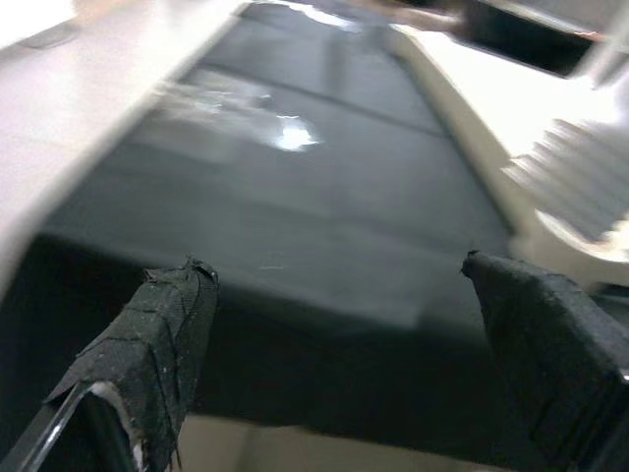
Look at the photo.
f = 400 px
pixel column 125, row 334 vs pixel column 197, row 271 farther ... pixel column 197, row 271
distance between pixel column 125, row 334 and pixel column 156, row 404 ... 1.3 cm
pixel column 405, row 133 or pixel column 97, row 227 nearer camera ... pixel column 97, row 227
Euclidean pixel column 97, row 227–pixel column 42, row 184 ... 5.3 cm
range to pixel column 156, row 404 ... 6.7 cm
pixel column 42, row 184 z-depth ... 23.3 cm
